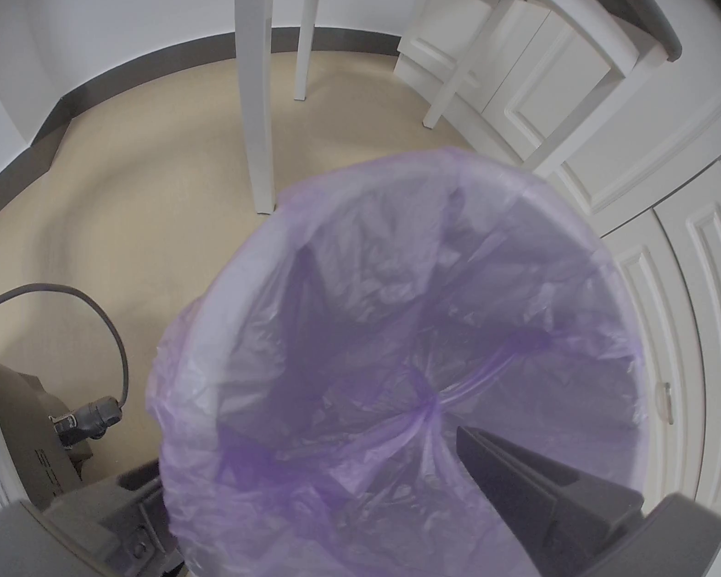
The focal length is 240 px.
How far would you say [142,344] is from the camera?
0.730 feet

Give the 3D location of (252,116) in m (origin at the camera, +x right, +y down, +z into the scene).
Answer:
(-0.104, -0.176, 0.199)

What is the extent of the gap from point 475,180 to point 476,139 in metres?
0.640

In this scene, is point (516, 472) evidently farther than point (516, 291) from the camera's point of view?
No

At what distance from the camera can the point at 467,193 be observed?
0.326ft

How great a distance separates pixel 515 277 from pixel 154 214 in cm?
46.0

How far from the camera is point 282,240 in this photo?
60 mm

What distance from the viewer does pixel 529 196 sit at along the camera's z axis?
10.4 centimetres

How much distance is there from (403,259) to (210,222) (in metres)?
0.325

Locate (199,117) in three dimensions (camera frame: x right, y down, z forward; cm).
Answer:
(-34.2, -38.8, 39.6)

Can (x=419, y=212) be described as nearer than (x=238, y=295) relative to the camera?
No

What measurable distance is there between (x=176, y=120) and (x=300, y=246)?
2.042ft

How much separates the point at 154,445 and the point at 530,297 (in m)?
0.397

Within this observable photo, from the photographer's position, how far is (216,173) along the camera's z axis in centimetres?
34.6

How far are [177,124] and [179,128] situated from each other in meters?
0.020

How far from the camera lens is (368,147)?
1.499 ft

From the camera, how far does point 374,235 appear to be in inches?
3.52

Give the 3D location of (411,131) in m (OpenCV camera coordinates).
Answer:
(0.129, -0.382, 0.527)

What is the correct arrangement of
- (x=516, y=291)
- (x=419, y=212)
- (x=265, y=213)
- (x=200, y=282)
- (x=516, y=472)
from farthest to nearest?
(x=265, y=213) > (x=200, y=282) > (x=516, y=291) > (x=419, y=212) > (x=516, y=472)

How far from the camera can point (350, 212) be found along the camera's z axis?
7.6cm

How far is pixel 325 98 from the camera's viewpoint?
508 mm

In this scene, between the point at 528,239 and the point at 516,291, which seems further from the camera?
the point at 516,291

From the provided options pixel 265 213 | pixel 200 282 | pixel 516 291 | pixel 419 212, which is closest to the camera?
pixel 419 212
